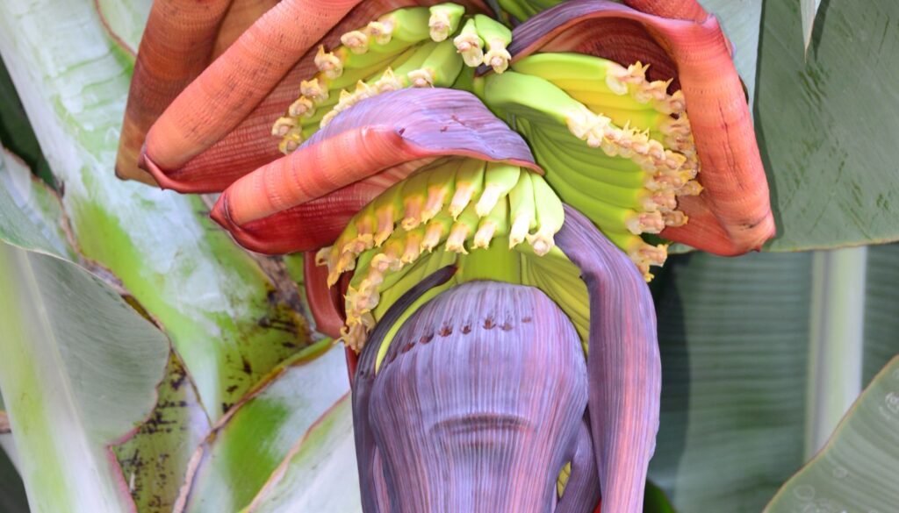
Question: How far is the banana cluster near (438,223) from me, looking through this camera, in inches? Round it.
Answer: 30 in.

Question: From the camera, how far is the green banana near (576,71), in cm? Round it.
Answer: 77 cm.

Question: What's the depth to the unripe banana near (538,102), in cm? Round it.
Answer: 77 cm.

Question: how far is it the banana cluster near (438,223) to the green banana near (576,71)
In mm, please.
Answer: 111 mm.

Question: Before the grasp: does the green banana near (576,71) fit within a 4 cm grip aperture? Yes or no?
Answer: Yes.

